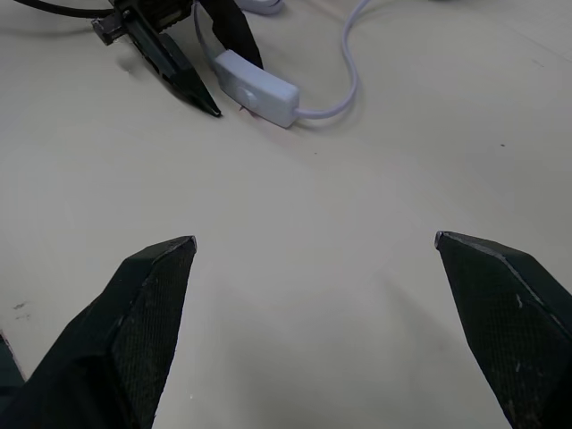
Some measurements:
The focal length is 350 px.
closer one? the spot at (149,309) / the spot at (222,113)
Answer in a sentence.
Pretty sure it's the spot at (149,309).
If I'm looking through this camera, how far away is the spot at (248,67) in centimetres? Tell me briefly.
Close to 20.8 cm.
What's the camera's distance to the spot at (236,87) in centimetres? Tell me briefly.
21.5 cm or so.
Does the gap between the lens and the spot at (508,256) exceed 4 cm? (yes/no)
Yes.
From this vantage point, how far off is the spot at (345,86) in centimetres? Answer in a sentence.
It's roughly 24.0 cm from the lens.
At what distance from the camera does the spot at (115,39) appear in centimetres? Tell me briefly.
21.9 cm, roughly.
